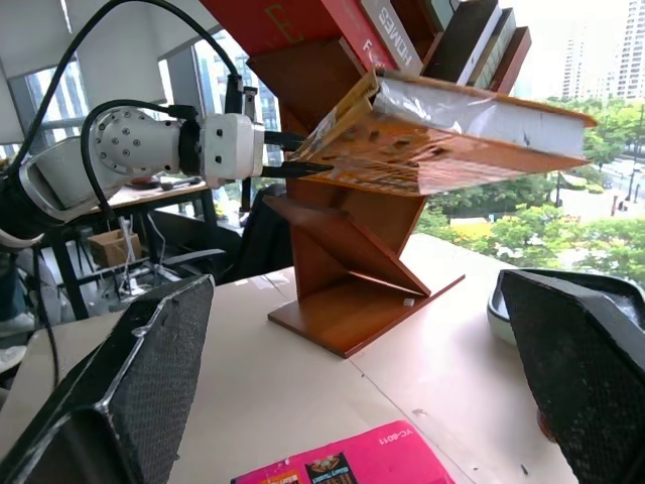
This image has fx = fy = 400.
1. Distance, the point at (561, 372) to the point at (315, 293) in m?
about 0.550 m
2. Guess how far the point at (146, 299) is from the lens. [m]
about 0.077 m
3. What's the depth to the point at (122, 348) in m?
about 0.064 m
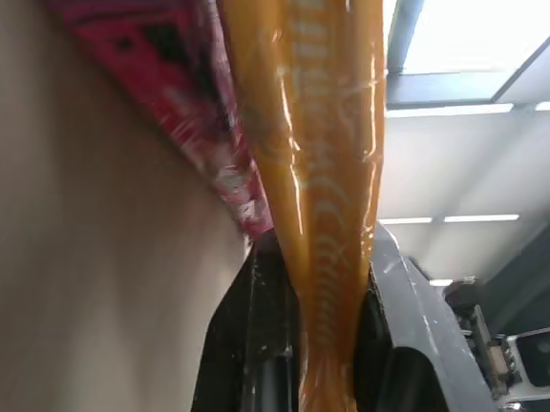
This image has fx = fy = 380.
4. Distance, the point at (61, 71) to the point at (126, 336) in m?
about 0.067 m
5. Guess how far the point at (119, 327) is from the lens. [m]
about 0.097 m
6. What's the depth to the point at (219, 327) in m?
about 0.060 m
